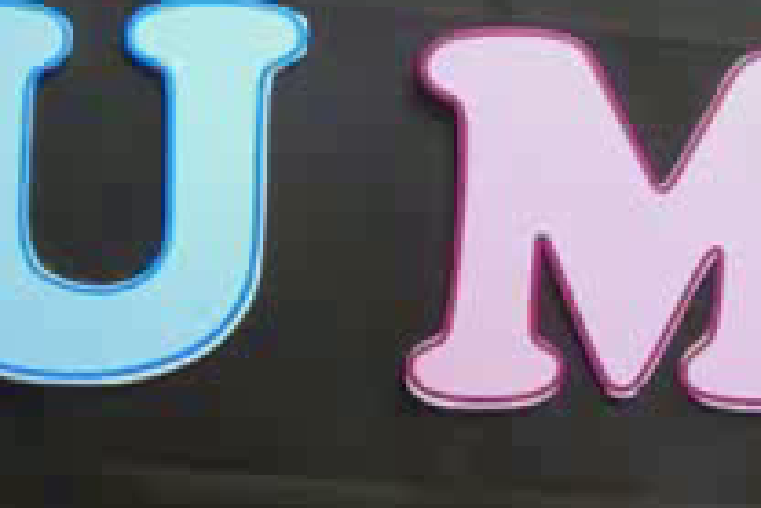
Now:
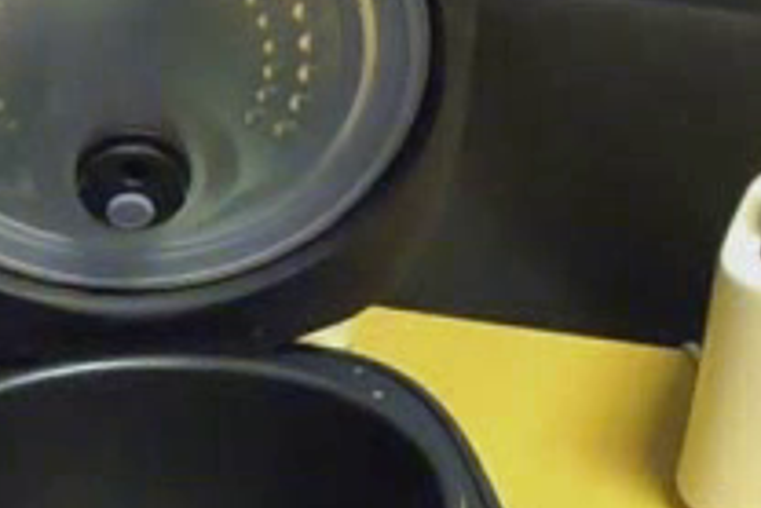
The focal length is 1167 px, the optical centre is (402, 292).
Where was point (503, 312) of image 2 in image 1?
out of view
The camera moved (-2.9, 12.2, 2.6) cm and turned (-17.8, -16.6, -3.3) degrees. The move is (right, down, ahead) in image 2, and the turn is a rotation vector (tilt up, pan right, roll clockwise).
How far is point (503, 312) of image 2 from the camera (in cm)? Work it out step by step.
In image 1: out of view, so can't triangulate
Depth ~ 90.5 cm
